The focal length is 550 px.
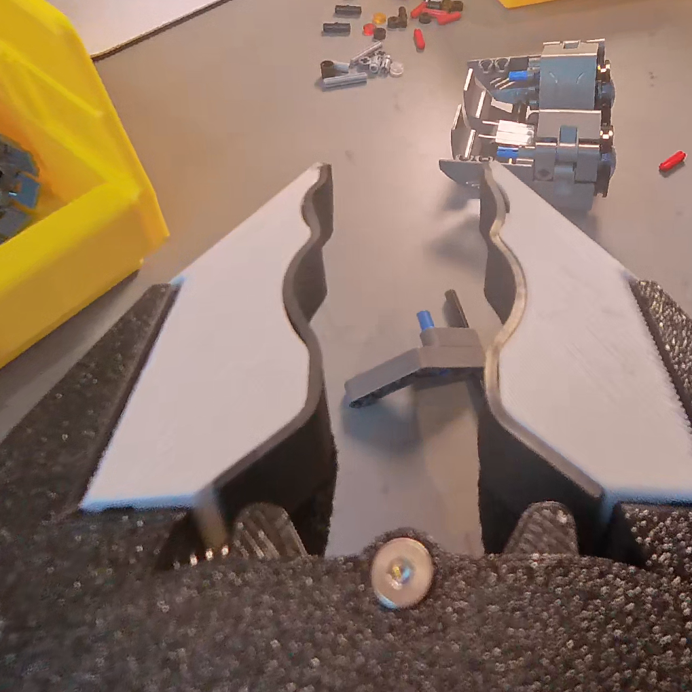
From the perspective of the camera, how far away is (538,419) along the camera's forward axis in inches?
2.86

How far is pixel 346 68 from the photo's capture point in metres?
0.28

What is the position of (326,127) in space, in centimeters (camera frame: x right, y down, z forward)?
(-0.9, -11.0, 26.0)

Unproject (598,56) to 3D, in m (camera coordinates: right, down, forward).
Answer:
(0.111, -0.126, 0.207)

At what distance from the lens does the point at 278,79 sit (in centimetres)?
27.9

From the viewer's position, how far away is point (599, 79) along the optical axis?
8.25 inches

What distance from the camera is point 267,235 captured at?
0.11 metres

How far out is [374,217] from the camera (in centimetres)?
23.3

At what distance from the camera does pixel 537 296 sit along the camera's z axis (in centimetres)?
8.9

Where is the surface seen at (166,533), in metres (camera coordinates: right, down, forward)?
(-0.018, 0.019, 0.068)

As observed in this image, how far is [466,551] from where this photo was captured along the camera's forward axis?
175 mm

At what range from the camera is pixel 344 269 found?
8.74 inches
